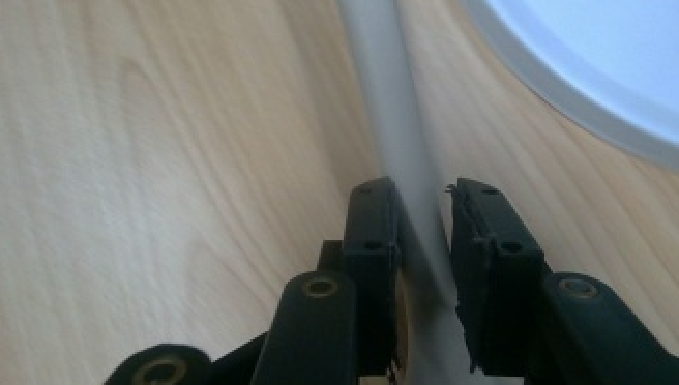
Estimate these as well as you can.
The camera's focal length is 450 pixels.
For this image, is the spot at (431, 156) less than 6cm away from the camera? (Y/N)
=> N
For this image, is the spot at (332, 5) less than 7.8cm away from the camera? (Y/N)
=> N
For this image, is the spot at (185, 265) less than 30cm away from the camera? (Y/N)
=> Y
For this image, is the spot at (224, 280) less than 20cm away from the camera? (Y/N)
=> Y
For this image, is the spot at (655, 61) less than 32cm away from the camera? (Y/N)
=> Y
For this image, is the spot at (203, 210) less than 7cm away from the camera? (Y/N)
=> N
